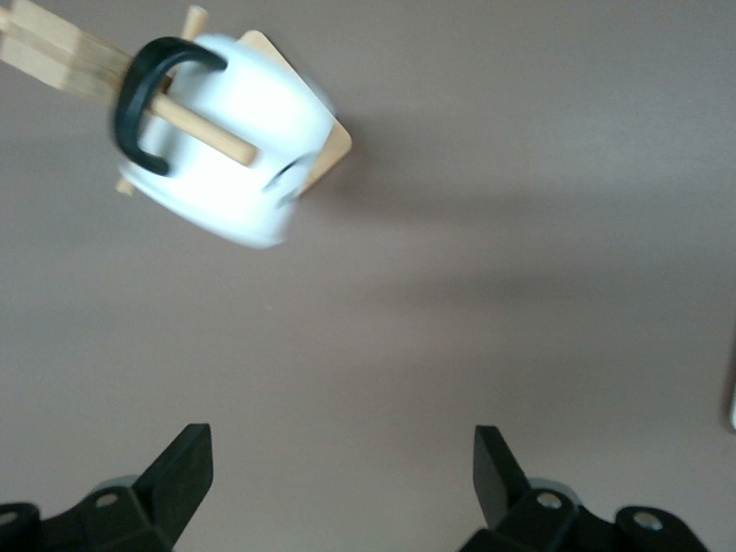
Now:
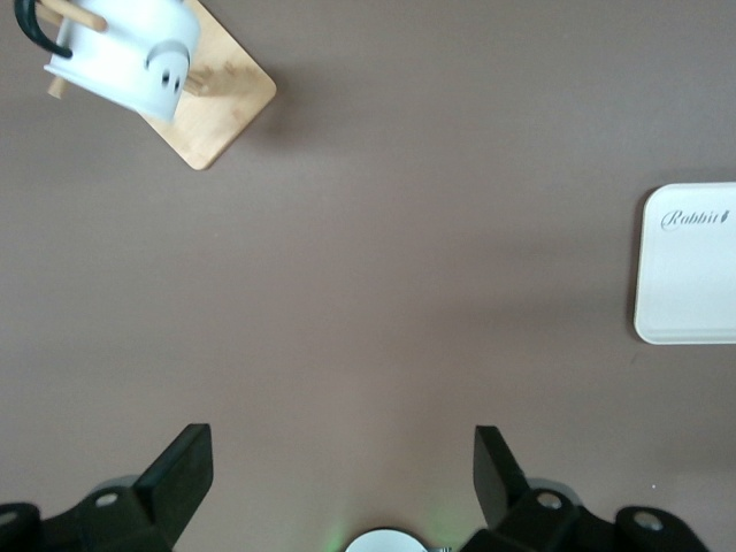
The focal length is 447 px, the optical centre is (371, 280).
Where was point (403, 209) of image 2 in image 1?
[486, 286]
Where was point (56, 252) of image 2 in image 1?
[73, 318]
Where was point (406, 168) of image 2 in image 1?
[494, 240]
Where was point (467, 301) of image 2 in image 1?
[548, 387]
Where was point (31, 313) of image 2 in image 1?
[39, 386]
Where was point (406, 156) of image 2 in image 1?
[495, 227]
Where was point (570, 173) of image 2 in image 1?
[674, 253]
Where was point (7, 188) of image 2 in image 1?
[14, 241]
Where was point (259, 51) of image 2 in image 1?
[332, 97]
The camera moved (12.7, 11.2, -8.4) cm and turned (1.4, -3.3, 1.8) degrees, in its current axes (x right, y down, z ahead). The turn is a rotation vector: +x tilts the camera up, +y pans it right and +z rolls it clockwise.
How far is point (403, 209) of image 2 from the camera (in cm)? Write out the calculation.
Same point in image 1: (486, 286)
Lens distortion: small
Without the rotation = (486, 286) rotated by (-1.4, 3.3, -1.8) degrees = (514, 293)
Shift in x = 514 - 403 = 111 px
Pixels from centre = 514 - 371 = 143 px
Depth = (focal length * move right - pixels from centre * move ahead) / shift = (447 * 12.7 - 143 * (-8.4)) / 111 = (5676.9 - (-1201.2)) / 111 = 6878.1 / 111 = 62.0 cm
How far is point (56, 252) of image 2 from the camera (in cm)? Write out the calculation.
Same point in image 1: (73, 318)
Lens distortion: small
Without the rotation = (73, 318) rotated by (-1.4, 3.3, -1.8) degrees = (110, 336)
Shift in y = 336 - 252 = 84 px
Pixels from centre = 336 - 280 = 56 px
Depth = (focal length * move down - pixels from centre * move ahead) / shift = (447 * 11.2 - 56 * (-8.4)) / 84 = (5006.4 - (-470.4)) / 84 = 5476.8 / 84 = 65.2 cm
